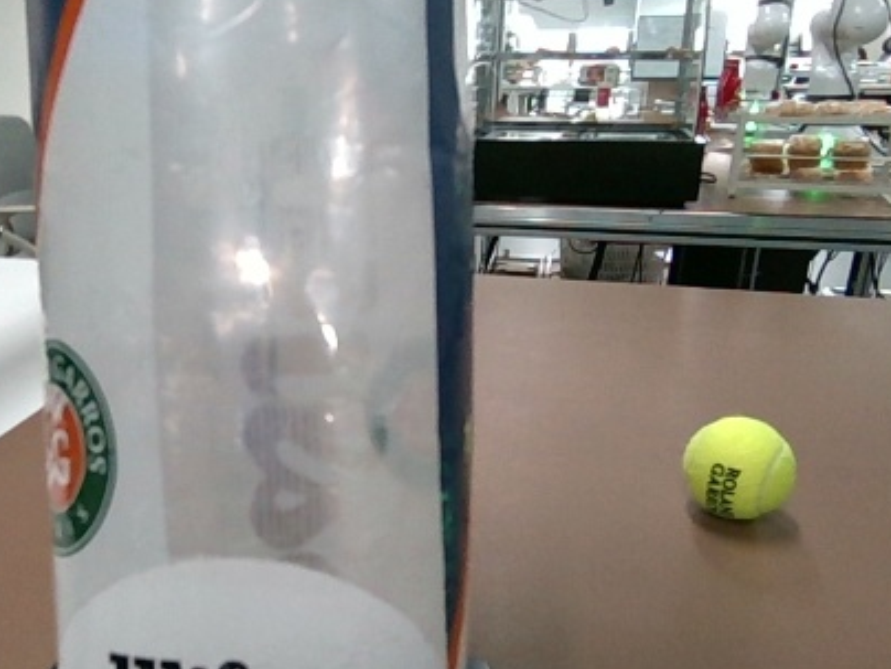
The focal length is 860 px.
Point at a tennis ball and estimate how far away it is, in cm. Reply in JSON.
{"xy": [742, 466], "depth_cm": 54.1}
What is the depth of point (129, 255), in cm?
10.4
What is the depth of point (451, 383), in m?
0.112
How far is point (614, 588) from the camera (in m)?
0.502
